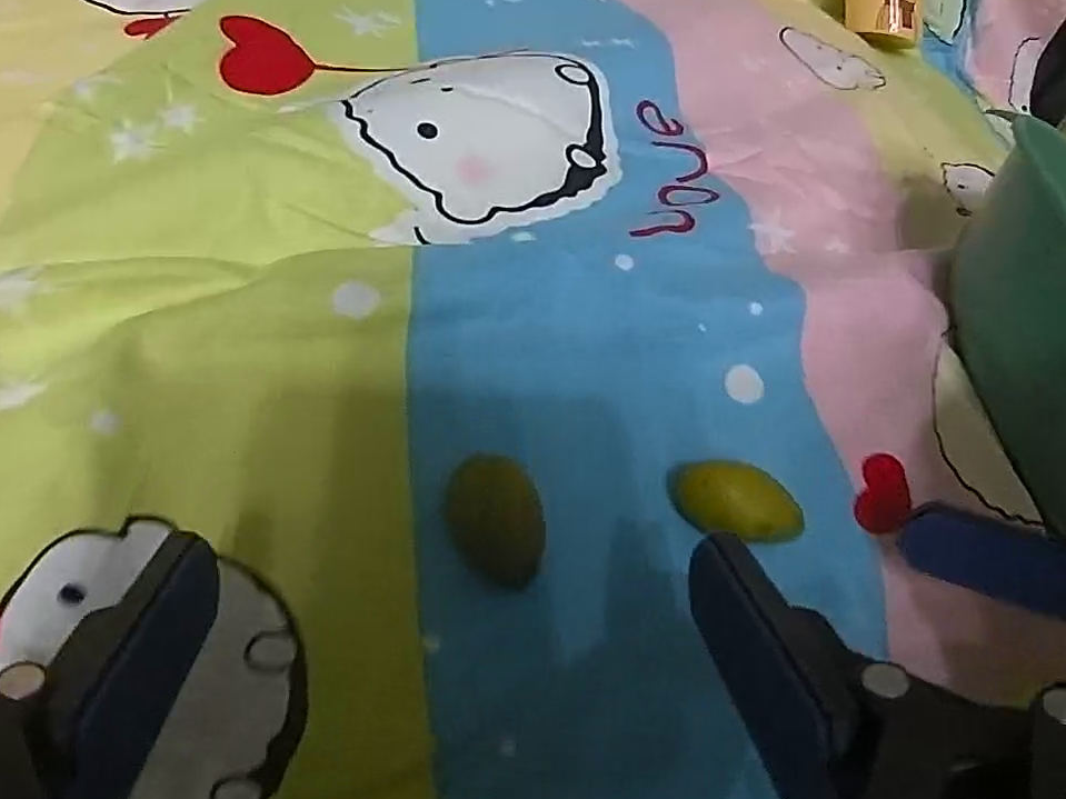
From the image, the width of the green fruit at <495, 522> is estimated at 2.1 centimeters.
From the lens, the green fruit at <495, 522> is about 13.9 centimeters away.
